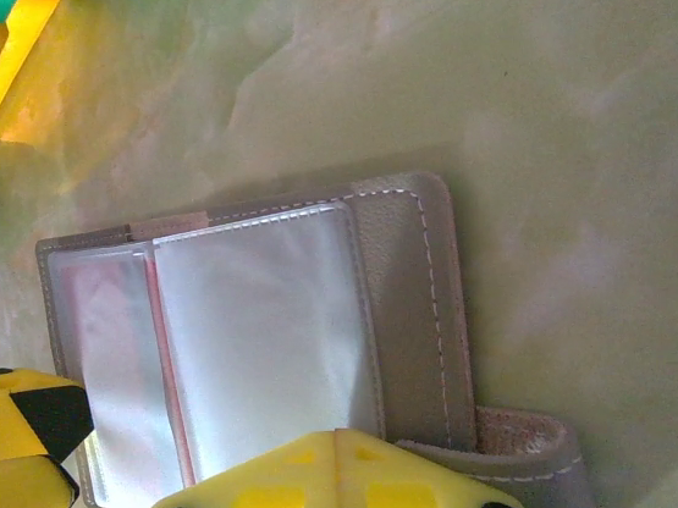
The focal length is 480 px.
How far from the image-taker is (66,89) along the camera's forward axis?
15.9 centimetres

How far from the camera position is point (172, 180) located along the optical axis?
128 millimetres

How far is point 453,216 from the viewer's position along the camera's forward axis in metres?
0.08

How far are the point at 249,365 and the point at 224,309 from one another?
0.01 m

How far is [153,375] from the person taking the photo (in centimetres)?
13.1

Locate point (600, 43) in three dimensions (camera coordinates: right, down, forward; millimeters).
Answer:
(35, -28, 65)

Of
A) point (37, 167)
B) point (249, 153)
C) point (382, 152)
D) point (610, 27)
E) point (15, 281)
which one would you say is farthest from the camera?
point (15, 281)

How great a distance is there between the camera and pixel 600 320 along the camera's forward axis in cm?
6.9

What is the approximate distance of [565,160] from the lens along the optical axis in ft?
0.23

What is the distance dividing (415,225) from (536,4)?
36mm

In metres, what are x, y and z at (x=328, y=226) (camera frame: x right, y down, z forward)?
(-0.002, -0.005, 0.090)

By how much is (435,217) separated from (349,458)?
0.137 feet

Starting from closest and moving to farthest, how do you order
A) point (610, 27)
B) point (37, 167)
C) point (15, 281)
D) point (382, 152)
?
point (610, 27), point (382, 152), point (37, 167), point (15, 281)

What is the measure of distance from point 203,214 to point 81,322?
0.07 meters

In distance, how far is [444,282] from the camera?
3.12 inches

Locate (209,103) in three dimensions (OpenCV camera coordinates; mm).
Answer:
(-31, -36, 115)

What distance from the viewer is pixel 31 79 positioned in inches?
6.92

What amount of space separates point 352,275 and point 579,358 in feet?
0.13

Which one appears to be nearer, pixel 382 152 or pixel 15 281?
pixel 382 152

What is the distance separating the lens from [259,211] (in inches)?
4.04

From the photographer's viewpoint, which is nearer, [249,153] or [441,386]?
[441,386]

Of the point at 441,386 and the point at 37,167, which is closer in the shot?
the point at 441,386

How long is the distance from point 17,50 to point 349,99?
5.79 inches
